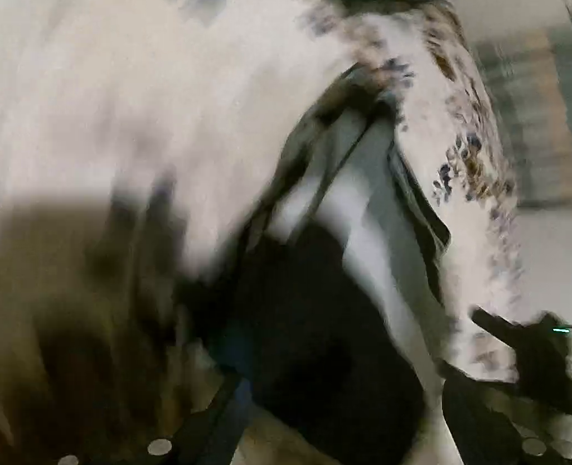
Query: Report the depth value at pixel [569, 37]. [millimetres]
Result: about 755 millimetres
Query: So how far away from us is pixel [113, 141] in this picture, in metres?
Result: about 0.15 metres
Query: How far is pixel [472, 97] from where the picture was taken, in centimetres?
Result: about 74 centimetres
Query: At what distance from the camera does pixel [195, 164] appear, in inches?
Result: about 7 inches
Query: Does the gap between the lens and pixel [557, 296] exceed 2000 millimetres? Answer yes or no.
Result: no
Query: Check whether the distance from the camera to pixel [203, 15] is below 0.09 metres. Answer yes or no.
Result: no
